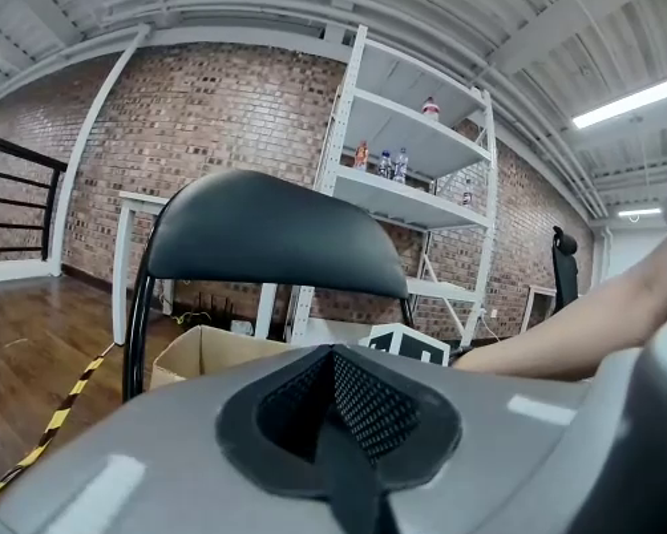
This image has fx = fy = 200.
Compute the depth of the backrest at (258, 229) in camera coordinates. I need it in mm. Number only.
266

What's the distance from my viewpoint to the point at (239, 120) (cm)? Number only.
119.2

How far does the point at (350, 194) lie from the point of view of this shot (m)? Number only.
1.074

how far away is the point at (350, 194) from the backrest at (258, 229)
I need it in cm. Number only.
90.3

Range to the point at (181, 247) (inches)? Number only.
7.7

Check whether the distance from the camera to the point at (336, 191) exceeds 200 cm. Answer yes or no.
no

